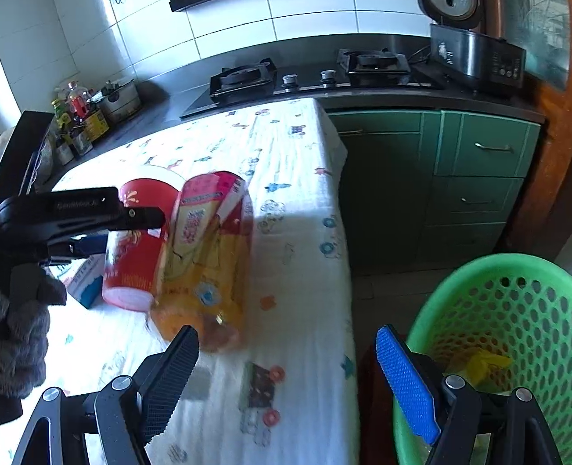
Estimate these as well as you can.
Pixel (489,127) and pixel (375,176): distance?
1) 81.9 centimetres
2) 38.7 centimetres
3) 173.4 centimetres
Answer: 2
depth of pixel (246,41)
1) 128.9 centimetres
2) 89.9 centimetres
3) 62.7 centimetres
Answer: 2
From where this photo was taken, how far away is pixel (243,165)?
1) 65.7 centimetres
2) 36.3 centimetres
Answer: 2
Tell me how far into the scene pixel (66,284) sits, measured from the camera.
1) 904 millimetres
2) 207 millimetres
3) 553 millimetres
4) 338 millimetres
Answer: 2
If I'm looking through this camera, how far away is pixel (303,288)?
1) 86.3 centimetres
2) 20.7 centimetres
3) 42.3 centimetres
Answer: 2
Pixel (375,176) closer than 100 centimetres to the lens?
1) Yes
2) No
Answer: 1
